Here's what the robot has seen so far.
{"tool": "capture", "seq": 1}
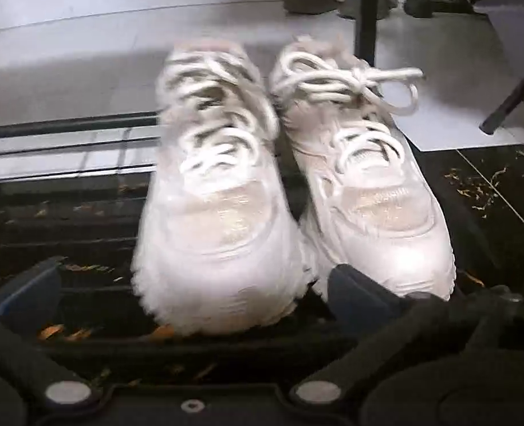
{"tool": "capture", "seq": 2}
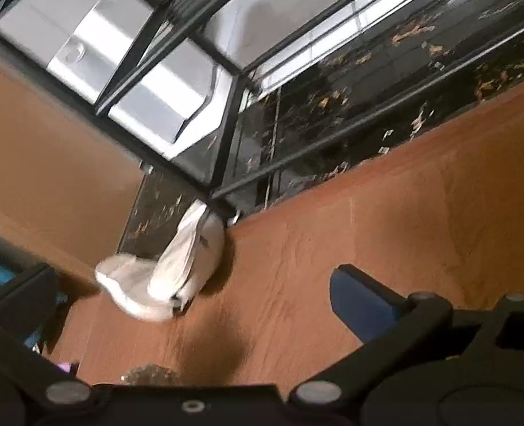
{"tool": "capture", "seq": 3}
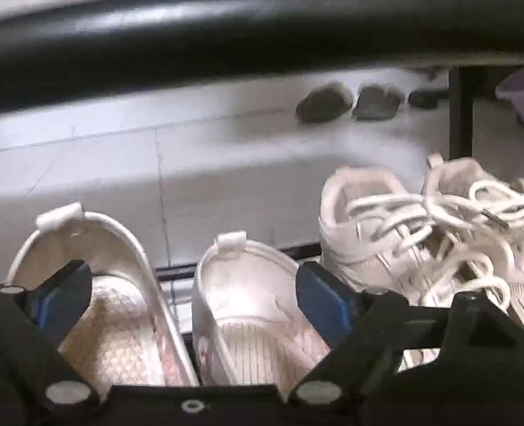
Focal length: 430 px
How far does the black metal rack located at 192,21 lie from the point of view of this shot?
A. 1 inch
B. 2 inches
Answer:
B. 2 inches
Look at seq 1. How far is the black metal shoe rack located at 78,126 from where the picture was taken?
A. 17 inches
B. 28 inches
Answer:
A. 17 inches
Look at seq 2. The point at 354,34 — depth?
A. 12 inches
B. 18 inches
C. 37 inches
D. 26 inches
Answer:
D. 26 inches
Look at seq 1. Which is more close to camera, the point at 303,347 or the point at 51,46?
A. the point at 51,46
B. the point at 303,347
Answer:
B. the point at 303,347
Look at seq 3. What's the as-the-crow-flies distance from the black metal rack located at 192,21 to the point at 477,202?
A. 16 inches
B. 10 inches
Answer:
B. 10 inches
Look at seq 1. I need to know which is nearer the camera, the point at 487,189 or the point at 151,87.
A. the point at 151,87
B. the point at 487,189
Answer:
B. the point at 487,189
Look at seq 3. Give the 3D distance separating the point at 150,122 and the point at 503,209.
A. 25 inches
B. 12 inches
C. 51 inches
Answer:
C. 51 inches
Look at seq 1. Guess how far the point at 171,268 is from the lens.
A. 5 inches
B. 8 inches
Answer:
B. 8 inches
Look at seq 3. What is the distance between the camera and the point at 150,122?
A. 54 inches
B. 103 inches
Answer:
A. 54 inches
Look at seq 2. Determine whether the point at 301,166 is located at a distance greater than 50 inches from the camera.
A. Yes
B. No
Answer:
B. No
